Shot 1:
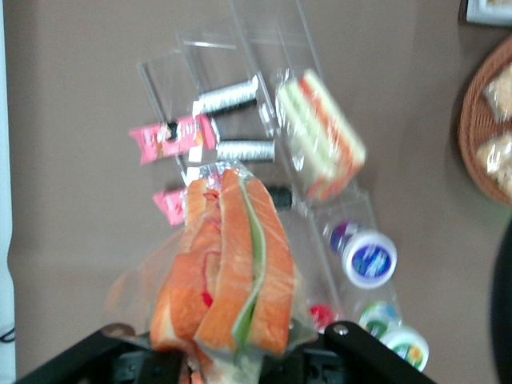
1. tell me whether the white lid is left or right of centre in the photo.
right
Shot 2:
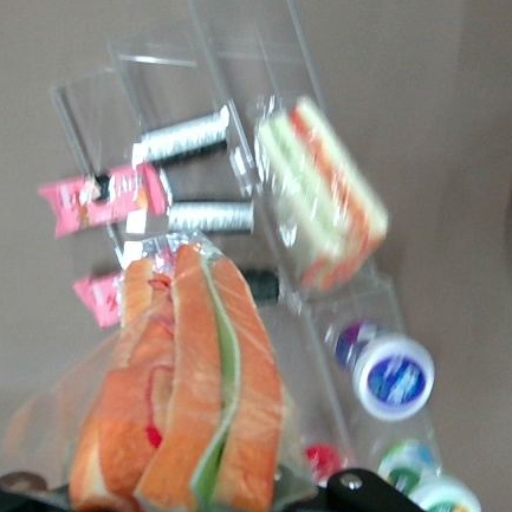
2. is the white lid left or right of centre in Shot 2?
right
